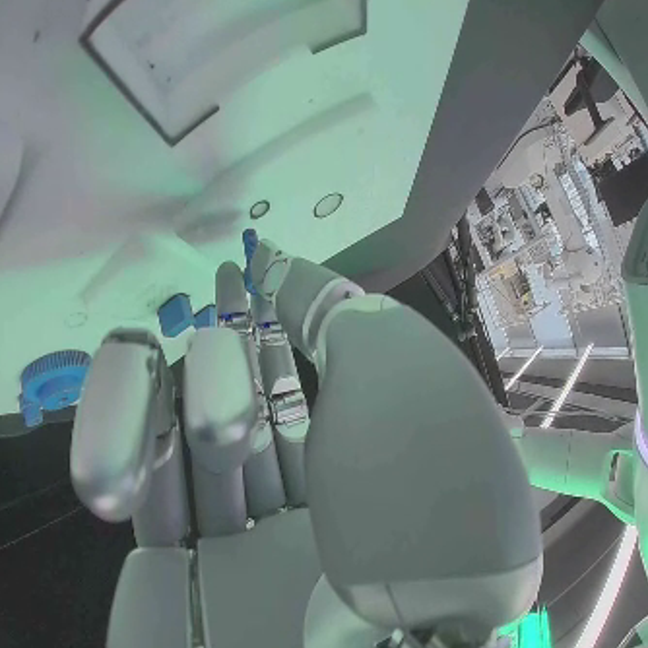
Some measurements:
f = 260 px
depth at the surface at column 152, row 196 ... 98 millimeters
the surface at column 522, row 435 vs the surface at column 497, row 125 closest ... the surface at column 497, row 125
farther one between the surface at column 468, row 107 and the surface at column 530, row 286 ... the surface at column 530, row 286
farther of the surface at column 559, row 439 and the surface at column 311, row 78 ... the surface at column 559, row 439
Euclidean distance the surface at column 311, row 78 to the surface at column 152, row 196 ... 78 millimeters
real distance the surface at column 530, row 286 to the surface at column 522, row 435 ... 3353 millimeters
